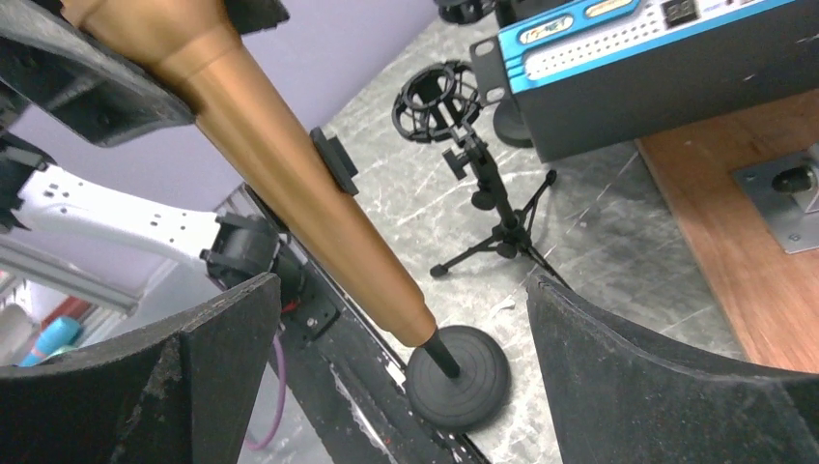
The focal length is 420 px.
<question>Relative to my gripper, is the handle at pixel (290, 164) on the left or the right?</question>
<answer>I'd say left.</answer>
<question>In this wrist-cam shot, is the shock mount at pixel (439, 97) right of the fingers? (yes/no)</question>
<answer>Yes</answer>
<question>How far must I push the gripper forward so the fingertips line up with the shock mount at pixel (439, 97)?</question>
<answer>About 25.0 cm, forward only.</answer>
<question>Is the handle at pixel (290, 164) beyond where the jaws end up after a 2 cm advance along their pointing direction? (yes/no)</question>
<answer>Yes</answer>
